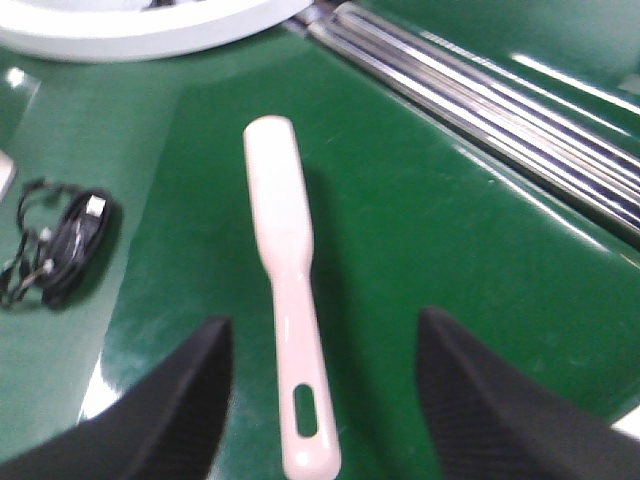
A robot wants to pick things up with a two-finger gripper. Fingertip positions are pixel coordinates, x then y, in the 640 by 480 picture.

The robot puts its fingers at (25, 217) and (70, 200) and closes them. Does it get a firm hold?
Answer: No

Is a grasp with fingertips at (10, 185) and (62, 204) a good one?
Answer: Yes

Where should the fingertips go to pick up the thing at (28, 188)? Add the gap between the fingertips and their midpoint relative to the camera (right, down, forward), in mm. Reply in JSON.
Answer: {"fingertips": [[16, 200], [59, 184]], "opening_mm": 37, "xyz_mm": [-247, -28, 438]}

